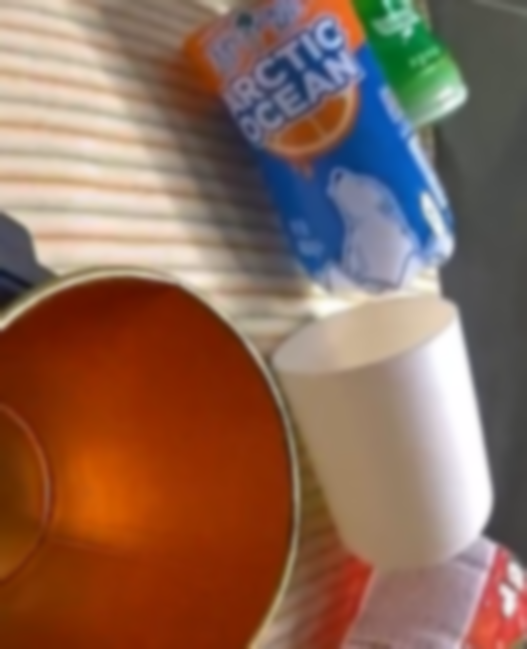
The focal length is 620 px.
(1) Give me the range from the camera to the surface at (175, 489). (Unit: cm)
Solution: 12.6cm
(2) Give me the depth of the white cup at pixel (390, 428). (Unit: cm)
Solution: 20.9cm
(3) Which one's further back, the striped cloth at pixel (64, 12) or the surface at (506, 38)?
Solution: the surface at (506, 38)
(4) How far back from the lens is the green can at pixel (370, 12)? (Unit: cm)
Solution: 25.4cm
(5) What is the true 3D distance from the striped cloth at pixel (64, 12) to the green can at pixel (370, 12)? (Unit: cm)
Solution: 13.3cm
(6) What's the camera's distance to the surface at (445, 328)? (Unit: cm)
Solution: 21.0cm
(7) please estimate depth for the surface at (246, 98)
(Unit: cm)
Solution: 21.7cm
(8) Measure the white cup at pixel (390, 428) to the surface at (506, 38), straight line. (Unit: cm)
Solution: 34.0cm
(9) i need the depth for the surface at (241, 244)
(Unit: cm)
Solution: 24.5cm
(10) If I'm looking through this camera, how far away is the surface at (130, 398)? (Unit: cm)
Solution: 12.6cm
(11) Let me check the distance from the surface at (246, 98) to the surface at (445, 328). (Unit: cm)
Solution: 10.8cm
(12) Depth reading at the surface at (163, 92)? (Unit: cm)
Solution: 22.3cm
